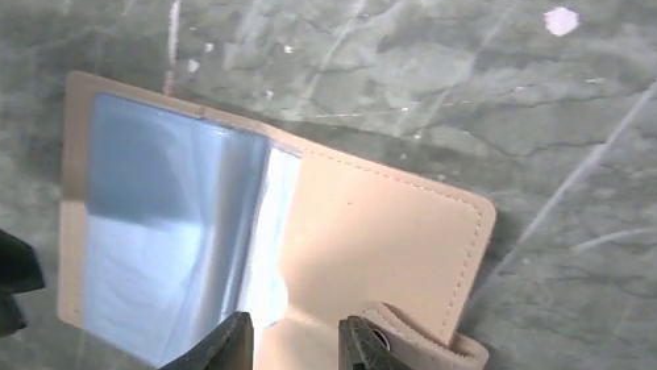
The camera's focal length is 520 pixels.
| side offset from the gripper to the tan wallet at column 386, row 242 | Right 0.024 metres |
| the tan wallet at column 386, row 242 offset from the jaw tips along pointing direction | 0.019 metres |
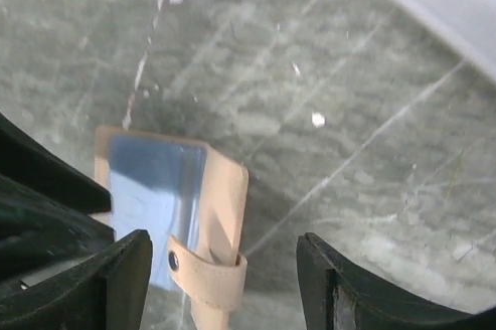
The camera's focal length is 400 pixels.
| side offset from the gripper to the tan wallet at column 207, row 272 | Left 0.010 metres |
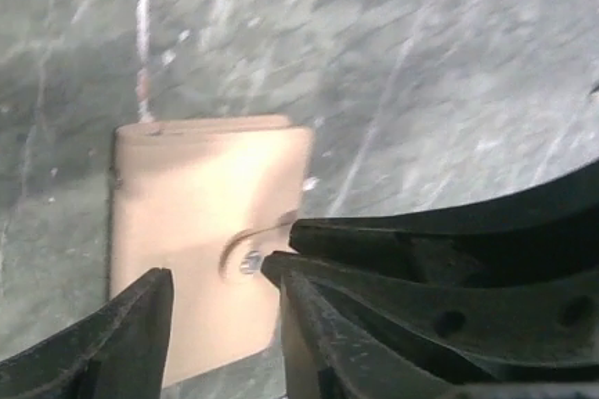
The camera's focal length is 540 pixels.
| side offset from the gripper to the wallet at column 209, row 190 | Left 0.015 metres |
